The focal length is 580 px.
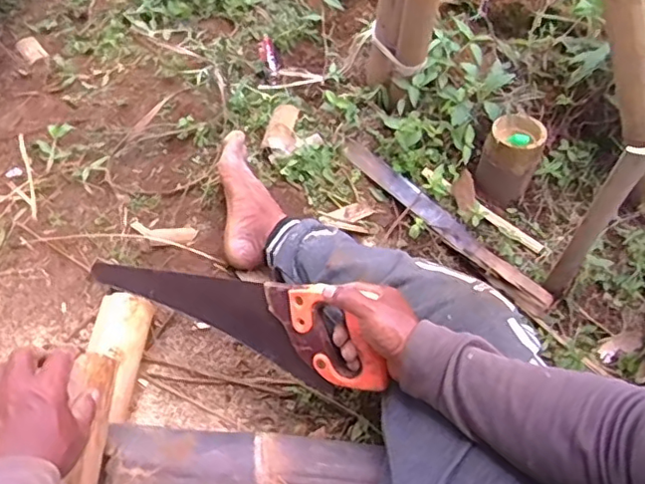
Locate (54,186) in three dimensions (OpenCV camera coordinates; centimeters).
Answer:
(-46.9, -9.7, 100.9)

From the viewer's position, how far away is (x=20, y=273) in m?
0.921

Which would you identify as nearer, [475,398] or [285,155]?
[475,398]

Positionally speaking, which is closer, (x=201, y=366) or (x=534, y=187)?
(x=201, y=366)

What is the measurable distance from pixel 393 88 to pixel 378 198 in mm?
205

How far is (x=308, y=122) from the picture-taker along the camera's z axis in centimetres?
107.5

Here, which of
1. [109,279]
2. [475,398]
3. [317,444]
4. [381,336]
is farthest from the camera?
[109,279]

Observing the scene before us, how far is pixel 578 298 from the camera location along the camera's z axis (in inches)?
34.96

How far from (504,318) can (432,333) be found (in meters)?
0.092

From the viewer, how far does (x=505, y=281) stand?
2.897ft

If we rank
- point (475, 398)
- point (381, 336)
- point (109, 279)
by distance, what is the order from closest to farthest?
point (475, 398)
point (381, 336)
point (109, 279)

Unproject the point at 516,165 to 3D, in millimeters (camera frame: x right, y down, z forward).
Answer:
(305, -120, 909)

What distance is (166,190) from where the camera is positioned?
1.000 m

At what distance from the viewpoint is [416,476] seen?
57.3 centimetres

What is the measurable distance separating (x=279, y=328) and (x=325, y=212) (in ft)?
1.075

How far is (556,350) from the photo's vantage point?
33.32 inches

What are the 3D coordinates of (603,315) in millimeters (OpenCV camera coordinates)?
(429, 112, 881)

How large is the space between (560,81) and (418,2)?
320 millimetres

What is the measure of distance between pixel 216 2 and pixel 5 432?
100.6 cm

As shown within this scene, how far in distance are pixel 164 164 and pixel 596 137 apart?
0.757 m

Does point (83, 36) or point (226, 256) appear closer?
point (226, 256)

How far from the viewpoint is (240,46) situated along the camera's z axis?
1.199 meters

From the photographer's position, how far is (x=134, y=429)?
653 millimetres
